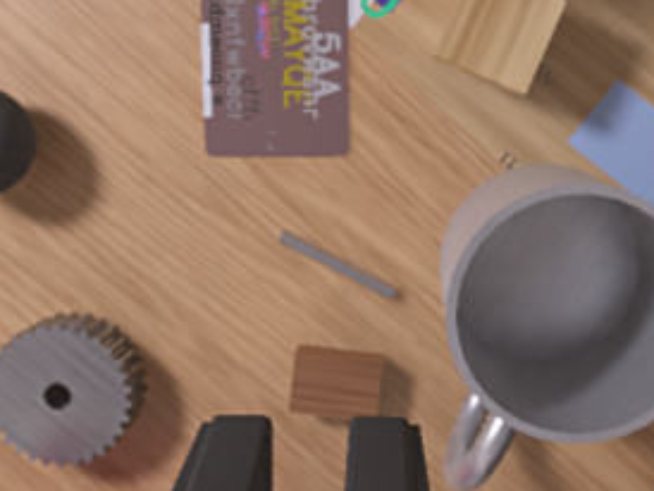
The z-distance from the camera to the cube at column 500, row 29 is 32.1 cm.
The straight-line distance between the gear at column 48, row 406 and the card at column 275, row 36 is 15.9 cm.
Seen from the camera, point column 204, row 75 lies at a depth of 36.5 cm.
In this image, the depth of the block at column 335, row 382 is roughly 36.5 cm.
The distance from the camera to the mug at column 564, row 313 is 36.2 cm.
From where the picture was taken, the card at column 275, row 36 is about 36.0 cm away.
